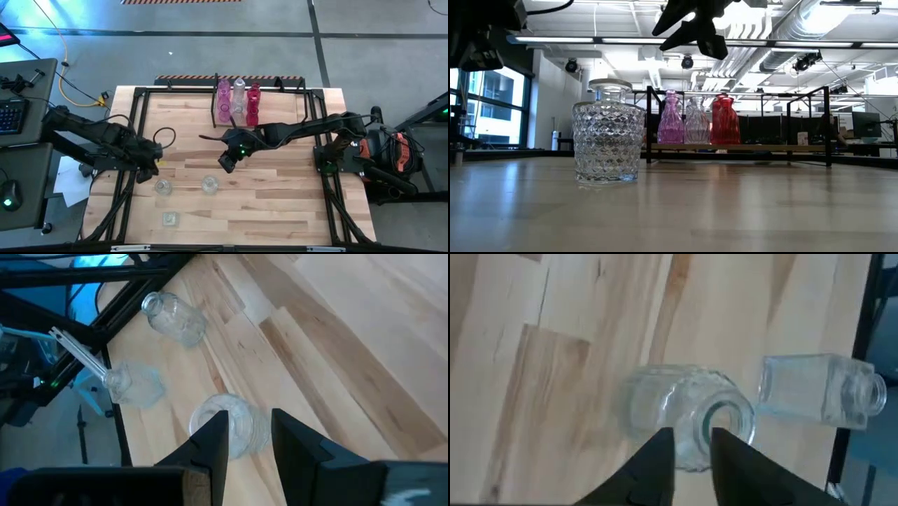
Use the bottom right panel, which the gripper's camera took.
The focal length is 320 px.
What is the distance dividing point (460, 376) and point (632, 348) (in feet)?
0.361

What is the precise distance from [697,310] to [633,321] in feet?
0.181

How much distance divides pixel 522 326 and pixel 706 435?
0.441 ft

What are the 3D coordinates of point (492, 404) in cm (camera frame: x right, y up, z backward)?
(-11.2, -1.5, -19.5)

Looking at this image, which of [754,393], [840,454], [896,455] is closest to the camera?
[754,393]

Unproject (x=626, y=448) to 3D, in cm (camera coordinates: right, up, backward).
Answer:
(-3.5, -5.1, -23.7)

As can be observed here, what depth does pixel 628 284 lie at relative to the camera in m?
0.232

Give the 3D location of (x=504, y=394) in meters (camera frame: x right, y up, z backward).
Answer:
(-0.106, -0.009, -0.198)

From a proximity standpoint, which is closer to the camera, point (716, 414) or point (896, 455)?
point (716, 414)

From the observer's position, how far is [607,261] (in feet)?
0.737

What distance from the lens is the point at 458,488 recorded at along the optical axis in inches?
7.42

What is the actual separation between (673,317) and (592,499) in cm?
20.4

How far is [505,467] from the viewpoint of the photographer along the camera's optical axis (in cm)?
20.0

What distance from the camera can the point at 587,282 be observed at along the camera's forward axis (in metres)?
0.219

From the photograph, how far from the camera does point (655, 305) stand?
24.3 cm

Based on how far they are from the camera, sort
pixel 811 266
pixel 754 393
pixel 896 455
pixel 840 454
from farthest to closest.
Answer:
pixel 896 455 → pixel 840 454 → pixel 811 266 → pixel 754 393

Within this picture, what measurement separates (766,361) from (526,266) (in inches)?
8.14

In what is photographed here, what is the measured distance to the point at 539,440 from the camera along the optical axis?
209 millimetres

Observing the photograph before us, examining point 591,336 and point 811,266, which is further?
point 811,266

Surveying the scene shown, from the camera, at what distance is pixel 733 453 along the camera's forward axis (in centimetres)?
8.3

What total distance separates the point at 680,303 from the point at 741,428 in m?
0.127

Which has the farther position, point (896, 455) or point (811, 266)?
point (896, 455)

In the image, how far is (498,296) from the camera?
19.5 centimetres
